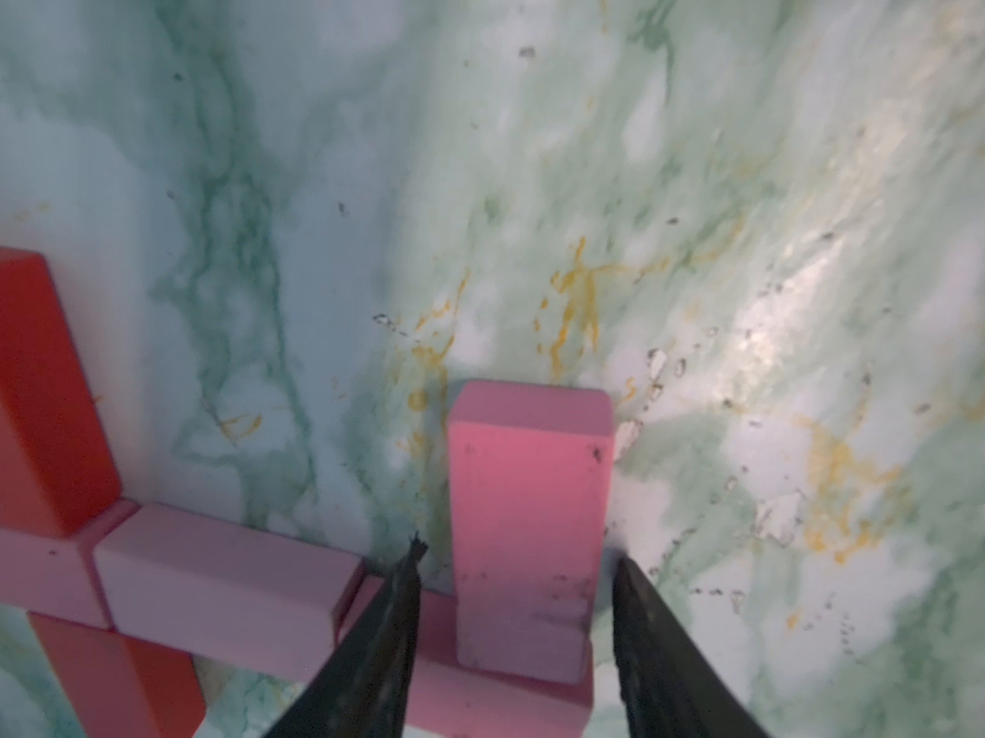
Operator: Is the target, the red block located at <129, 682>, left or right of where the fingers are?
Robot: left
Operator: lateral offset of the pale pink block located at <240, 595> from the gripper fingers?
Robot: left by 0.062 meters
